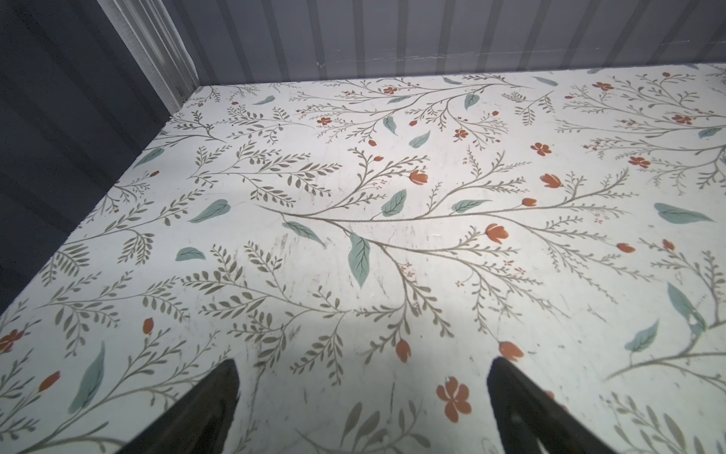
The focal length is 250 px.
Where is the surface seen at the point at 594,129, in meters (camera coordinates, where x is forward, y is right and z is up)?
(0.242, 0.220, 0.087)

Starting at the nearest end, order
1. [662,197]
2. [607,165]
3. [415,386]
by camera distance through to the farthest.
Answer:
[415,386] → [662,197] → [607,165]

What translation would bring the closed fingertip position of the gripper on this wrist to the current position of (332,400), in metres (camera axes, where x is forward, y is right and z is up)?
(0.034, -0.015, -0.031)

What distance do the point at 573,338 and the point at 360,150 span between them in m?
0.202

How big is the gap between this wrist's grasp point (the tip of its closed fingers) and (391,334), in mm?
54

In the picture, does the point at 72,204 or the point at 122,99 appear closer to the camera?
the point at 72,204

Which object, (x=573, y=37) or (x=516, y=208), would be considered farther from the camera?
(x=573, y=37)

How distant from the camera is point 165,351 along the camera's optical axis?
0.483ft

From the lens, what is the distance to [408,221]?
19.1cm

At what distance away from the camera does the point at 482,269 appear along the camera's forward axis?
0.542 ft

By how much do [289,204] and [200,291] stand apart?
3.32 inches

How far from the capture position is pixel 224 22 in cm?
33.6

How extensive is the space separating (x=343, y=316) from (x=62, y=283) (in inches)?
7.89

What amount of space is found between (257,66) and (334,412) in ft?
1.374

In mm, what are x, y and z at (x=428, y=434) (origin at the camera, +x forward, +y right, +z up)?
(118, 30, -90)

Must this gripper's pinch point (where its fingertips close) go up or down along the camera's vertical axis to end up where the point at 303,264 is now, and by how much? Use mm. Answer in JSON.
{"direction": "up", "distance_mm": 27}

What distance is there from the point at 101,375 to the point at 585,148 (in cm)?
38.3

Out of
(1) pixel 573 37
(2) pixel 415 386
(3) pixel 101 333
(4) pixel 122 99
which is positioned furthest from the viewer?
(1) pixel 573 37

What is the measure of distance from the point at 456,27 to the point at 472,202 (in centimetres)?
25.9

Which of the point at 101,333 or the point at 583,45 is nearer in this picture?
the point at 101,333

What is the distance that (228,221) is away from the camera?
0.662 ft

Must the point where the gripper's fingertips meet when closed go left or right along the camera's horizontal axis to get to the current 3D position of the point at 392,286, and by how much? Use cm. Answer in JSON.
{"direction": "right", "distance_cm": 1.9}

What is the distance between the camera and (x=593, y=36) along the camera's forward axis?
1.073ft

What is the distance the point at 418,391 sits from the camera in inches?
5.05

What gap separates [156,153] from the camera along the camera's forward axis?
0.263 meters

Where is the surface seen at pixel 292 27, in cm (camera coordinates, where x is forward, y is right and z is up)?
(33.6, -9.3, 24.7)

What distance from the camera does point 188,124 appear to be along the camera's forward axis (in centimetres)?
29.1
